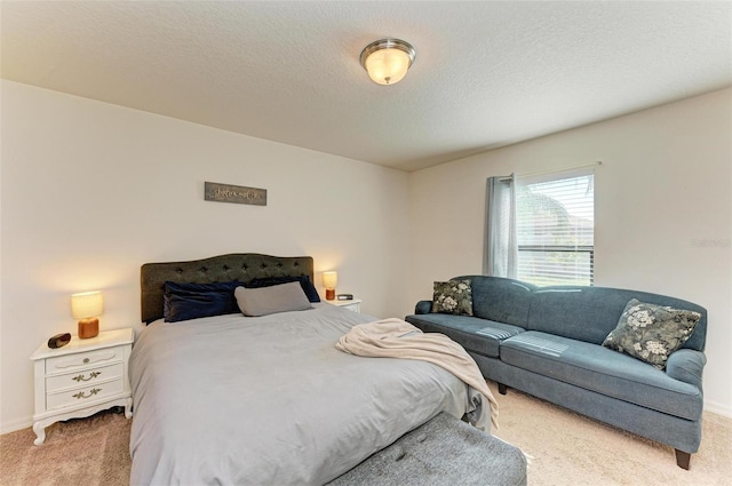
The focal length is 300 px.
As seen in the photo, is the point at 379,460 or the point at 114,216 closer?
the point at 379,460

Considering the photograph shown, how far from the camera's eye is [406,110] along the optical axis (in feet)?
8.64

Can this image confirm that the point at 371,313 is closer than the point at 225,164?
No

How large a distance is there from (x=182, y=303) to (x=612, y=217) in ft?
13.0

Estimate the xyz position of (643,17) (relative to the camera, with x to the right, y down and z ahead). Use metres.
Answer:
(1.45, -1.18, 1.56)

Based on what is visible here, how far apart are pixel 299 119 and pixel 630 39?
96.2 inches

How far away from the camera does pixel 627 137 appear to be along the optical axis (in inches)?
108

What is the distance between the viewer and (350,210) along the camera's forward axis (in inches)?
166

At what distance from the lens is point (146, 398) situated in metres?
1.35

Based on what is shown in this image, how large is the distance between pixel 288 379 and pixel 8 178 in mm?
2614

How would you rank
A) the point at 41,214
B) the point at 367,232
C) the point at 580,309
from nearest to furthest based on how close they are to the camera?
the point at 41,214
the point at 580,309
the point at 367,232

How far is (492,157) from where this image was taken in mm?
3789

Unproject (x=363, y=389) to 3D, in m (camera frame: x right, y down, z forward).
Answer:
(-0.01, 0.66, 1.35)

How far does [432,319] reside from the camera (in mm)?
3270

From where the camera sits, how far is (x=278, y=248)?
3.53 metres

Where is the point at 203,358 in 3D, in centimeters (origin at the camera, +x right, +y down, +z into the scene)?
(-90, 63, 163)

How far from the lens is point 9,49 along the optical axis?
72.2 inches

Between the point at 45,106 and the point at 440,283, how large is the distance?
4.01m

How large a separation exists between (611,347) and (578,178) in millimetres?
1667

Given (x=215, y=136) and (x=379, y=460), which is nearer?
(x=379, y=460)

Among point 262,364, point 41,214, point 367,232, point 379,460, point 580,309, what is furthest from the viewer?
point 367,232

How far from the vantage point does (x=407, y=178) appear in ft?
16.3

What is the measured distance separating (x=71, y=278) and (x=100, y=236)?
0.38m
